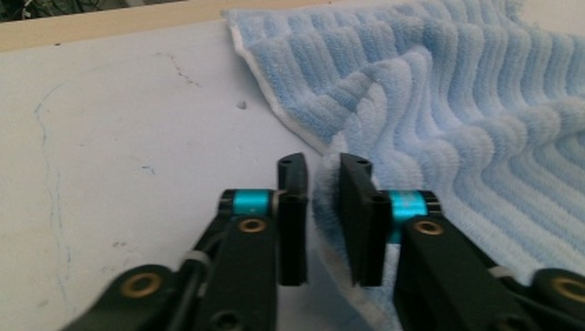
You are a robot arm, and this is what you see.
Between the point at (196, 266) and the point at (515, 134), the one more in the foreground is the point at (196, 266).
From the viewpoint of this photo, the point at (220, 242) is 2.8 inches away.
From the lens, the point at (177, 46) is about 7.5 inches away.
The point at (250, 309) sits 1.9 inches from the camera.
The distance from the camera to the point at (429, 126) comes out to 6.0 inches.
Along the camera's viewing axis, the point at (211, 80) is 6.8 inches out.
